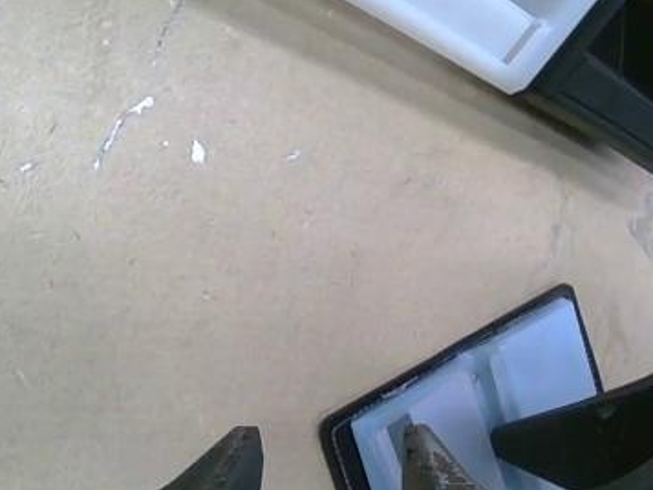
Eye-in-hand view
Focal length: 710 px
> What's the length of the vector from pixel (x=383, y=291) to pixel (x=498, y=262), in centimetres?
approx. 6.9 cm
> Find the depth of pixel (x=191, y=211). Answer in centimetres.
approx. 23.4 cm
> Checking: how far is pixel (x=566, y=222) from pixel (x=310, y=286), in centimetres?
approx. 15.8 cm
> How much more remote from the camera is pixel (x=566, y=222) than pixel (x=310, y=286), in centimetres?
approx. 9.3 cm
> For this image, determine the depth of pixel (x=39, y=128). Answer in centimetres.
approx. 21.0 cm
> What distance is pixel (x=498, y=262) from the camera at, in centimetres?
approx. 31.7 cm
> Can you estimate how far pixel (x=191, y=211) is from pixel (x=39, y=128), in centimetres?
approx. 5.0 cm
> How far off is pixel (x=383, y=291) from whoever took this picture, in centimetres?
approx. 27.6 cm
